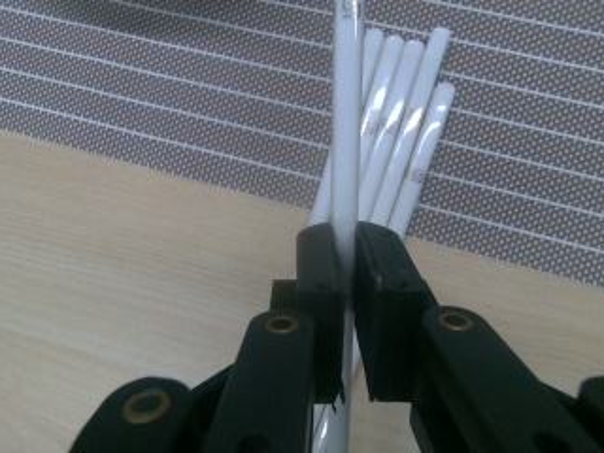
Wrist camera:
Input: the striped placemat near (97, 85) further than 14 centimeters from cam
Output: Yes.
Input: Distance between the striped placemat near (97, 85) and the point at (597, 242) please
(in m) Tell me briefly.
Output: As the crow flies, the striped placemat near (97, 85) to the point at (597, 242) is 0.207 meters.
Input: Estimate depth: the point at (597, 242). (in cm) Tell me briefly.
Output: The z-distance from the camera to the point at (597, 242) is 14.9 centimeters.
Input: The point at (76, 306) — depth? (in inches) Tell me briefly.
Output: Along the camera's viewing axis, the point at (76, 306) is 6.8 inches out.
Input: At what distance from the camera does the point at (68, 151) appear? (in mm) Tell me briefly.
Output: The z-distance from the camera to the point at (68, 151) is 174 millimeters.
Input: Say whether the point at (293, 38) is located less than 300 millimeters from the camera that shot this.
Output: Yes.
